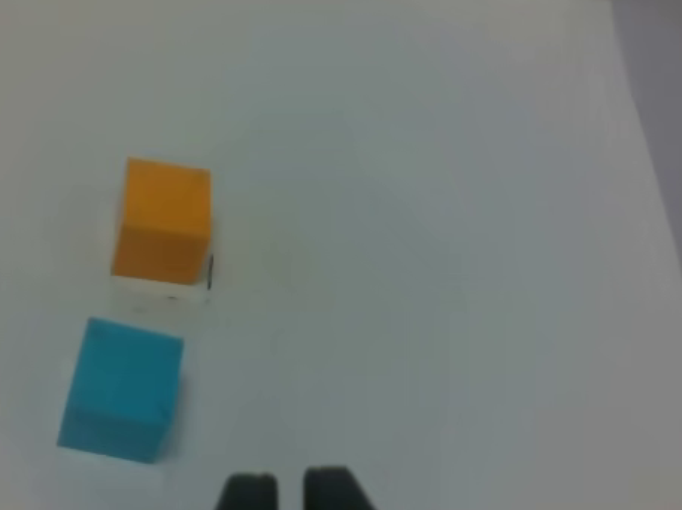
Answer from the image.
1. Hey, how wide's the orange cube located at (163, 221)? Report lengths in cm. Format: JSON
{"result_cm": 4.0}
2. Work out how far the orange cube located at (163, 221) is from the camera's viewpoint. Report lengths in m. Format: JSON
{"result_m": 0.406}
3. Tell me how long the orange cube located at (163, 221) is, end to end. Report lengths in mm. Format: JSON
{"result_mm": 57}
